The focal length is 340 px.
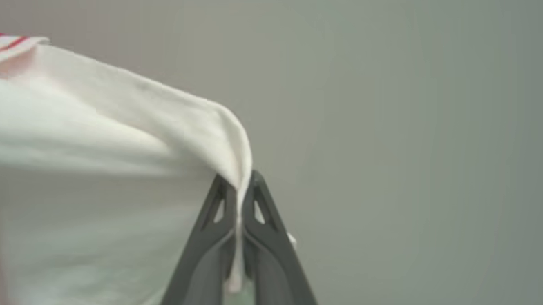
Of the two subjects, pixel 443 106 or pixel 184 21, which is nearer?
pixel 184 21

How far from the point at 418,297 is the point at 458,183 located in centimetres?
11.1

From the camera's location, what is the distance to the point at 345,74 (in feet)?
0.673

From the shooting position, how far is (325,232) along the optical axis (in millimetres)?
260

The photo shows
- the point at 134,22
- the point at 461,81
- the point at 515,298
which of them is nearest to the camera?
the point at 134,22

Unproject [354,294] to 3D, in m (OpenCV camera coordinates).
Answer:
(0.068, 0.118, 0.292)

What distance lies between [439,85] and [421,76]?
0.042 ft

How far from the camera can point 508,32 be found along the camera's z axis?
7.76 inches

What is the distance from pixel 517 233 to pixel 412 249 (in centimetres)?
7.3

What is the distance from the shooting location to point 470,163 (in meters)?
0.235

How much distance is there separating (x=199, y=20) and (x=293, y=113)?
0.079 m

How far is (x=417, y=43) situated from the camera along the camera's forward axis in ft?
0.650

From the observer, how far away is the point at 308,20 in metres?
0.190

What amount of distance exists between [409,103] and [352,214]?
0.285ft

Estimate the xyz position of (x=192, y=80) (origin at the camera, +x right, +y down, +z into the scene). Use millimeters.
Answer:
(-49, -44, 204)

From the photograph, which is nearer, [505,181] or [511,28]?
[511,28]

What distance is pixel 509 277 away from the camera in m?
0.283

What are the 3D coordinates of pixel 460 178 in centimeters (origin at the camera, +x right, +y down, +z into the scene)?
(12.4, 1.7, 24.0)

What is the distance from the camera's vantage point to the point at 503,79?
0.686 ft

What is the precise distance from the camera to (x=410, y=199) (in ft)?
0.810

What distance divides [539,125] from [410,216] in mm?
95

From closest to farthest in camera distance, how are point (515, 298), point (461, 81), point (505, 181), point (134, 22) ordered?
point (134, 22) → point (461, 81) → point (505, 181) → point (515, 298)

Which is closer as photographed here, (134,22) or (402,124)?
(134,22)
